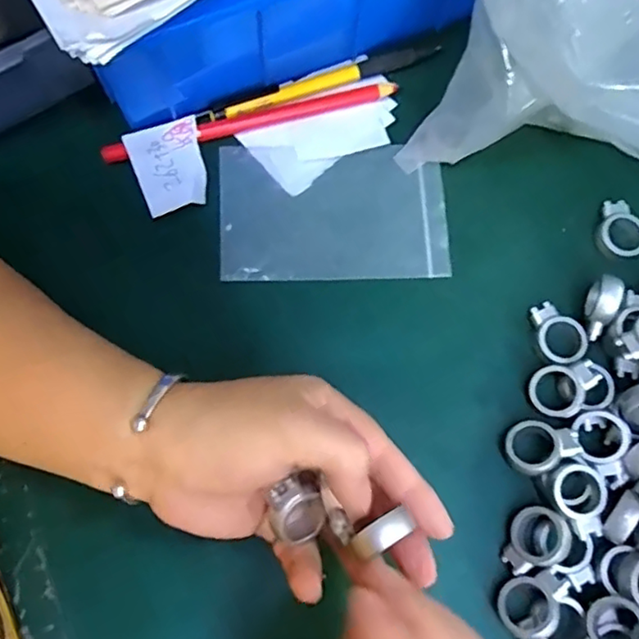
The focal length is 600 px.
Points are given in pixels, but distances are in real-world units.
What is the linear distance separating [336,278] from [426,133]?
0.10m

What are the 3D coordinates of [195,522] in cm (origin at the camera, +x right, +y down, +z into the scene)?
(-5.2, 8.5, 25.5)

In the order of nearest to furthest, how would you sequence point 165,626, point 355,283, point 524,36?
point 524,36, point 165,626, point 355,283

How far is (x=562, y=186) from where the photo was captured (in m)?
0.35

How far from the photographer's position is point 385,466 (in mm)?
255

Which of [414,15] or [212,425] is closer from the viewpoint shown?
[212,425]

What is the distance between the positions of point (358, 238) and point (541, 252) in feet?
0.34

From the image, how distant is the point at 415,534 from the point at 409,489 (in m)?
0.02

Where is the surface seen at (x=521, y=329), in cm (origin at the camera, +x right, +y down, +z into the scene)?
(10.8, 0.5, 32.3)

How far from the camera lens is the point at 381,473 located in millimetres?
254

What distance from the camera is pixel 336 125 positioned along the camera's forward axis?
0.34m

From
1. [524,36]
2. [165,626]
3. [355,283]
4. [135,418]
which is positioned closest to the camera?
[524,36]

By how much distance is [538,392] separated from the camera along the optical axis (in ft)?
1.02

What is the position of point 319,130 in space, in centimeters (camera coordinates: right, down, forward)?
(0.0, -10.8, 34.5)

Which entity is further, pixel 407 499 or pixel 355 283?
pixel 355 283

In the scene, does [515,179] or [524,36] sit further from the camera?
[515,179]

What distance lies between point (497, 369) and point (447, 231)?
8.1cm

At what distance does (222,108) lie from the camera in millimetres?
341

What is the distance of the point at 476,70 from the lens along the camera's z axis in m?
0.32

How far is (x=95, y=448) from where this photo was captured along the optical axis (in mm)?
241

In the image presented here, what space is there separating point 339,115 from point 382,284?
0.339 ft

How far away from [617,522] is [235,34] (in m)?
0.32

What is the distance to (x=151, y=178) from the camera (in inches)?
12.87
